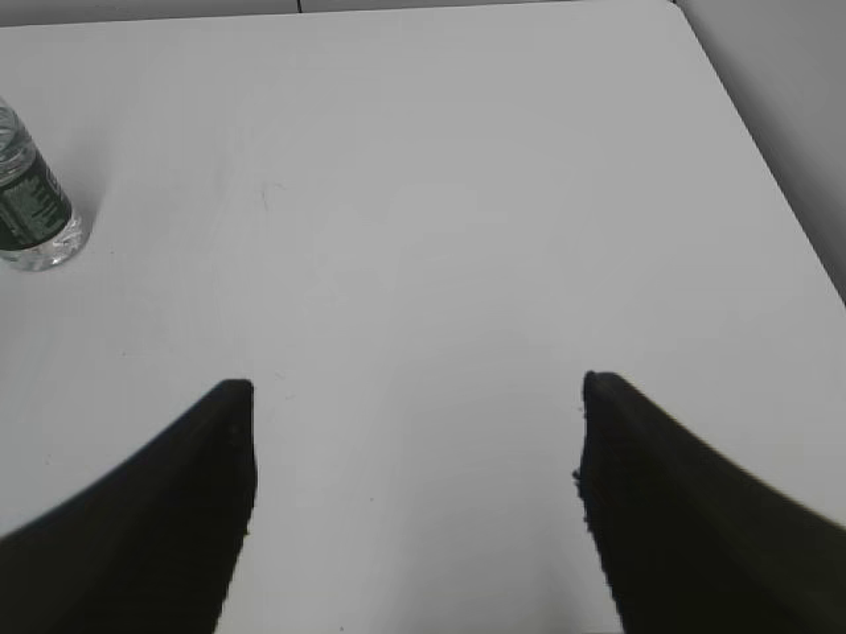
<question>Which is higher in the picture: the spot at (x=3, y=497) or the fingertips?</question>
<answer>The fingertips.</answer>
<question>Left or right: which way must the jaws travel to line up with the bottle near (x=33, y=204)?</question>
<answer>Left.</answer>
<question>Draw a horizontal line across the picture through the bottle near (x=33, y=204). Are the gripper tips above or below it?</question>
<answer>Below.</answer>
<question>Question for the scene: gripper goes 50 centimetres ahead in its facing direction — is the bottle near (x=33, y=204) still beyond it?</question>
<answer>Nope.</answer>
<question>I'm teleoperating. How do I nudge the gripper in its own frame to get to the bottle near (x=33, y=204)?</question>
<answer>23.2 centimetres left, 4.4 centimetres down and 29.6 centimetres forward.</answer>
